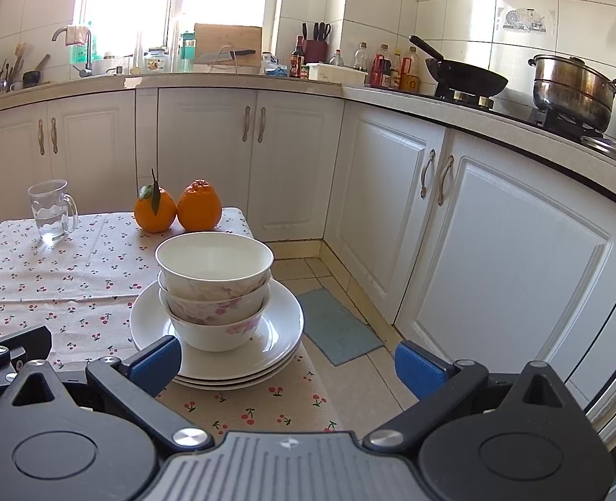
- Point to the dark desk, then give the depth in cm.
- I don't see a dark desk.
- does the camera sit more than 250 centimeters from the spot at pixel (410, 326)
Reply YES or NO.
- NO
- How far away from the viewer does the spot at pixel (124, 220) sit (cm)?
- 57.8 centimeters
